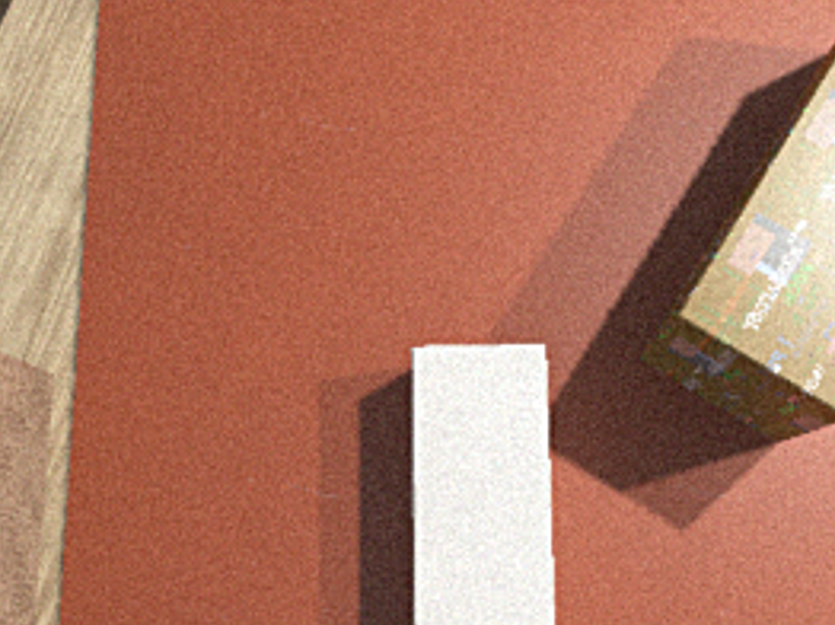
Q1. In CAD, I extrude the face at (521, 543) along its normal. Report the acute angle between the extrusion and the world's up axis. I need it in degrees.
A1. 0°

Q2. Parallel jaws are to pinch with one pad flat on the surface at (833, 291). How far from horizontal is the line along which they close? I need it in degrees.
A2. 90°

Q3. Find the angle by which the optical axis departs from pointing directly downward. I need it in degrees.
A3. 15°

